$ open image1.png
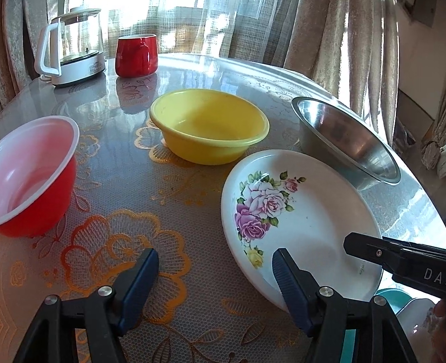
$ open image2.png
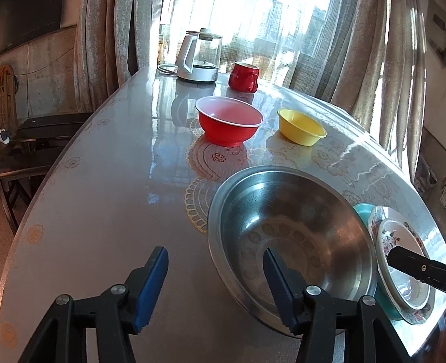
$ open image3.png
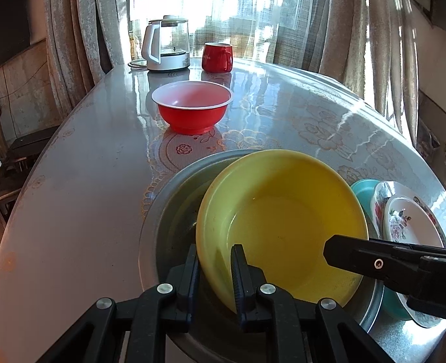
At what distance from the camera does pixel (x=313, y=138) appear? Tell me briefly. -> Roughly 12.4 in from the viewpoint.
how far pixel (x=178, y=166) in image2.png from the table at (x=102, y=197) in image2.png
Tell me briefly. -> I'd say 4.3 in.
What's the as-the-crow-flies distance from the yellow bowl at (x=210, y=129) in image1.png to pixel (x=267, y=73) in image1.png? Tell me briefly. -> Around 16.5 in.
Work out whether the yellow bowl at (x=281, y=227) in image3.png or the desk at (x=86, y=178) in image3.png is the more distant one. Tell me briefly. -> The desk is deeper.
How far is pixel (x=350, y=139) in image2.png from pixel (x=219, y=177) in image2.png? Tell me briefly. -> ~20.2 in
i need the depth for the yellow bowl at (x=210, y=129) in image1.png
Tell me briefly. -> Looks like 8.9 in.
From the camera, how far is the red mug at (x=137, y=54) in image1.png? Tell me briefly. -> It's roughly 11.4 in from the lens.
